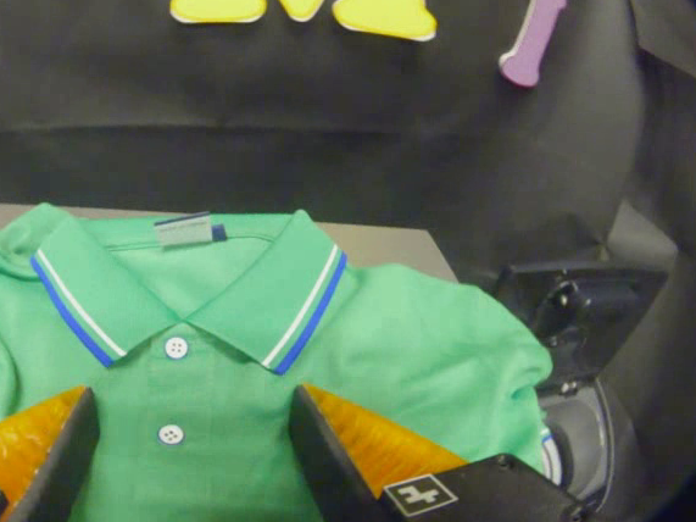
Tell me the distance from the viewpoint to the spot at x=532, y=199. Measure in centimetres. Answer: 82.2 cm.
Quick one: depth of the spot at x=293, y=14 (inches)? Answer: 17.6 in.
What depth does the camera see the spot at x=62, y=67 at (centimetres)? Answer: 39.2 cm.
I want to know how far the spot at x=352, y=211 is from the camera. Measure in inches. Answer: 29.8 in.
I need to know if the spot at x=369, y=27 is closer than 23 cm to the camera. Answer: No.
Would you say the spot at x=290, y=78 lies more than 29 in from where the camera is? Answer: No.
